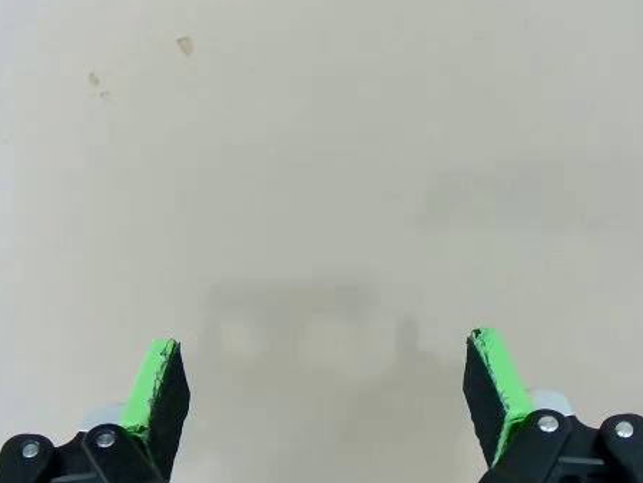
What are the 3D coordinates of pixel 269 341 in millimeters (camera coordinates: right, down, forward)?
(-26, 51, 261)

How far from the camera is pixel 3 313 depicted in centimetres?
27.6

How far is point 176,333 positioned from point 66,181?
0.111 meters

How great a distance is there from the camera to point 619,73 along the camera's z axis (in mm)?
249

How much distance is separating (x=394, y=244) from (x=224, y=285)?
9.0cm

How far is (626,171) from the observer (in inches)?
9.71

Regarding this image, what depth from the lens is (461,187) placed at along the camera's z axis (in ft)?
0.837

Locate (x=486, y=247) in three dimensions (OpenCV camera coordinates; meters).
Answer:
(0.083, 0.003, 0.253)

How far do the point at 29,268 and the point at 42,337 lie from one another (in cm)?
4.1

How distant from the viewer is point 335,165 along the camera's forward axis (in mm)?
264

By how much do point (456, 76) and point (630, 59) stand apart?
0.107 meters

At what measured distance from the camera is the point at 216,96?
10.76 inches

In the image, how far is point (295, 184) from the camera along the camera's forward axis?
265mm

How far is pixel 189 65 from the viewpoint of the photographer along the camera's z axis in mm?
276
